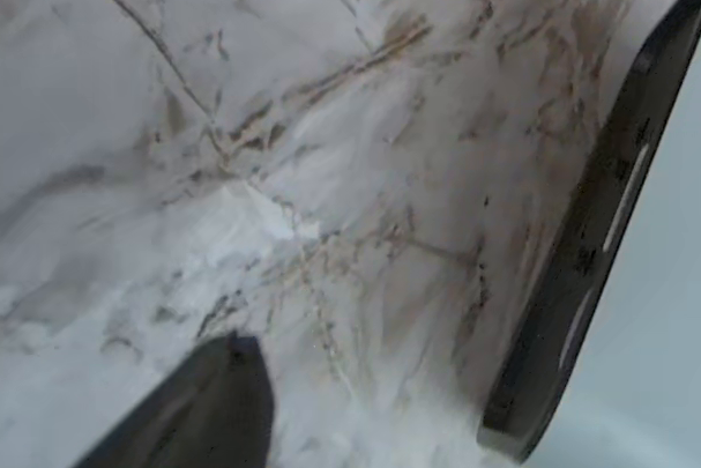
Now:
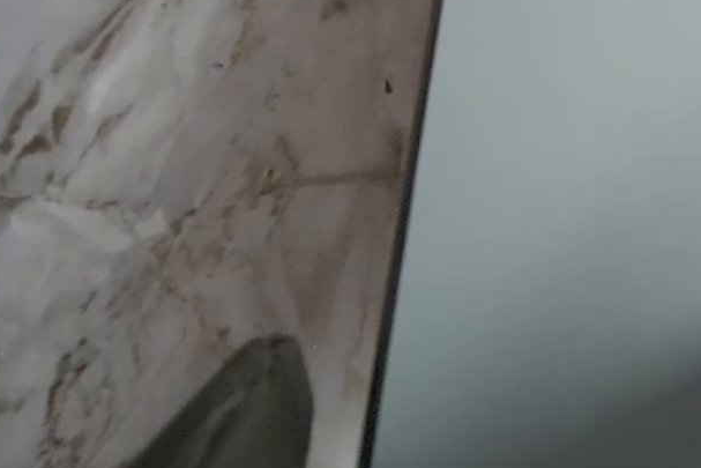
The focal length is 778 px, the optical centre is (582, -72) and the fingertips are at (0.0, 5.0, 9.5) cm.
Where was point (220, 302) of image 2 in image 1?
[335, 303]
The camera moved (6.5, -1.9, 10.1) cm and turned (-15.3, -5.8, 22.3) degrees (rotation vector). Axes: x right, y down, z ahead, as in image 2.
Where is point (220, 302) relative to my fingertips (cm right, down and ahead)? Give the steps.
Same point in image 1: (335, 303)
Lens distortion: small
Without the rotation = (335, 303) rotated by (15.3, 5.8, -22.3) degrees = (541, 114)
Parallax in x = 541 - 220 = 321 px
Pixels from centre = 541 - 582 = -41 px
Depth = (focal length * move right - pixels from centre * move ahead) / parallax = (778 * 6.5 - (-41) * 10.1) / 321 = (5057 - (-414.1)) / 321 = 5471.1 / 321 = 17.0 cm
Right of the camera: about -7.9 cm
Down from the camera: about 7.6 cm
From the fingertips = (right, down, depth) - fingertips = (-7.9, 7.6, 17.0) - (0.0, 5.0, 9.5) = (-7.9, 2.6, 7.5) cm
Between the fingers? no
